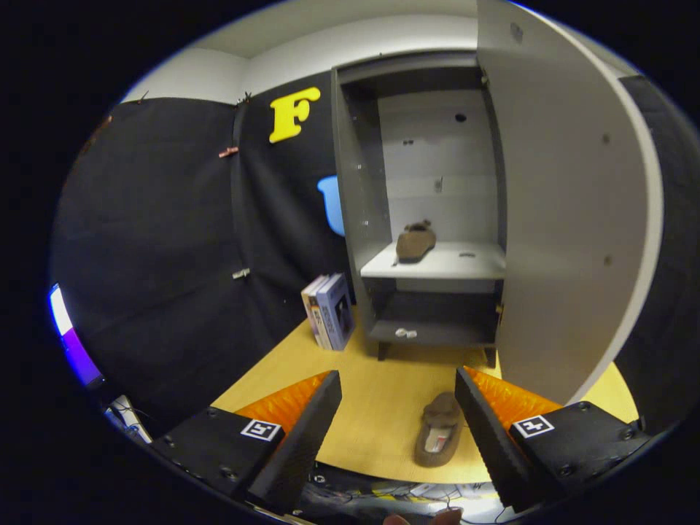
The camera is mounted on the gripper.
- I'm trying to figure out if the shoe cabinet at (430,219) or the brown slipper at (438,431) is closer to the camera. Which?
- The brown slipper.
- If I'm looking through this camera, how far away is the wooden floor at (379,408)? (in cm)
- Approx. 46.9 centimeters.
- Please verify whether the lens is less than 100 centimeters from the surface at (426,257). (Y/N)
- Y.
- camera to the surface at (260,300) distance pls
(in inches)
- Approx. 42.5 inches.
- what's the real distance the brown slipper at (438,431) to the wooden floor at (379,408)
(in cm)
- Approx. 17.4 centimeters.
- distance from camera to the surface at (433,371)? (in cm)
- Approx. 56.0 centimeters.
